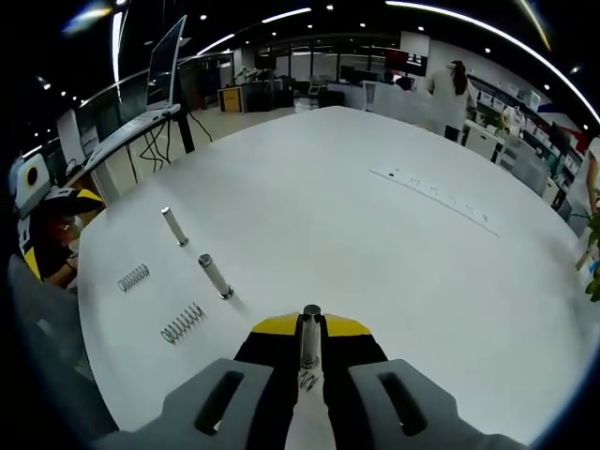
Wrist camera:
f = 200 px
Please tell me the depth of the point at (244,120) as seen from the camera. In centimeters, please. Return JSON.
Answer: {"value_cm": 362.5}
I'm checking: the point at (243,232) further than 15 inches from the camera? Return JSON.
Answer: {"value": false}
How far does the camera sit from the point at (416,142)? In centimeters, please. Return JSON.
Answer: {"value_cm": 54.9}
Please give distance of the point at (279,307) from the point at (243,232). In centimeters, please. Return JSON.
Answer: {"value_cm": 11.5}
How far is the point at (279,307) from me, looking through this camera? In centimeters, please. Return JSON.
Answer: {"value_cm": 17.7}
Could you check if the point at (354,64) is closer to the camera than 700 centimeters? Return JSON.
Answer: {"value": true}
